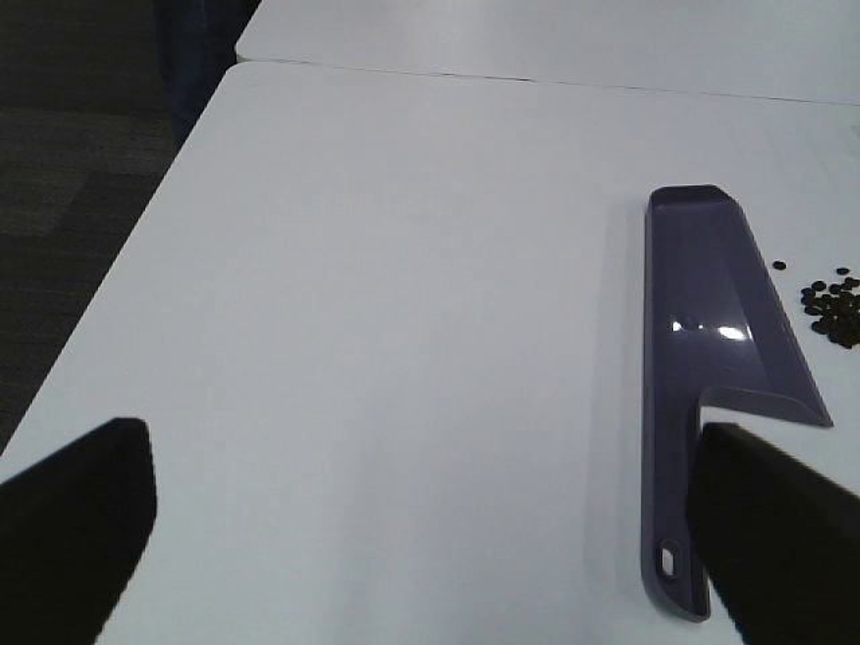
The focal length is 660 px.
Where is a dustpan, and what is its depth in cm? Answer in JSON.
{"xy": [712, 311], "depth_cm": 45.0}
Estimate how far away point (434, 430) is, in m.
0.395
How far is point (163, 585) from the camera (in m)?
0.333
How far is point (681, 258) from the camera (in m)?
0.480
